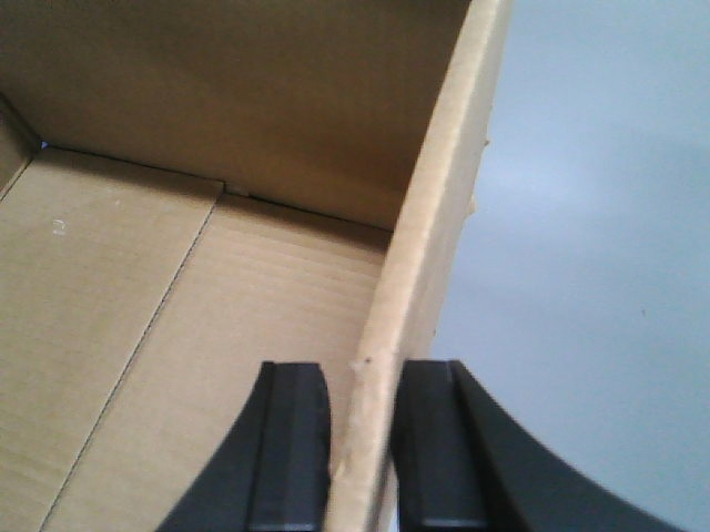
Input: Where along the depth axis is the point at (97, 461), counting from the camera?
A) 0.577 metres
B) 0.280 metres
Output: B) 0.280 metres
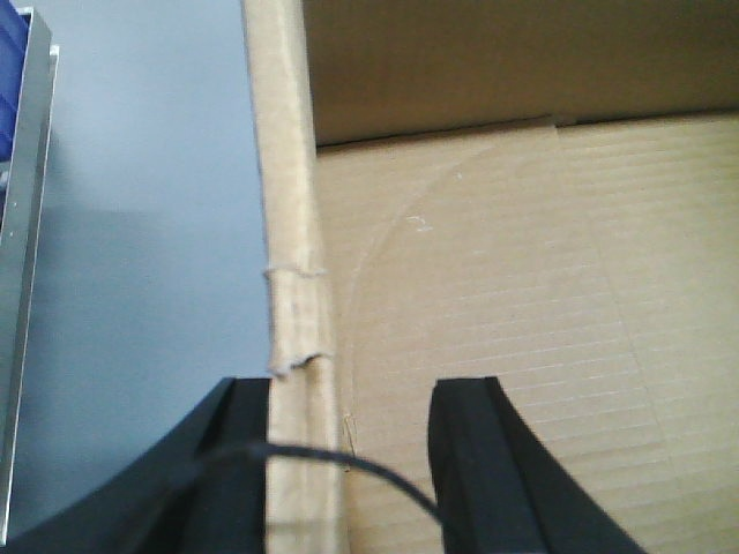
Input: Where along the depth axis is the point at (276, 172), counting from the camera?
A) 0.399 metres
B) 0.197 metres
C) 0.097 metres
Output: C) 0.097 metres
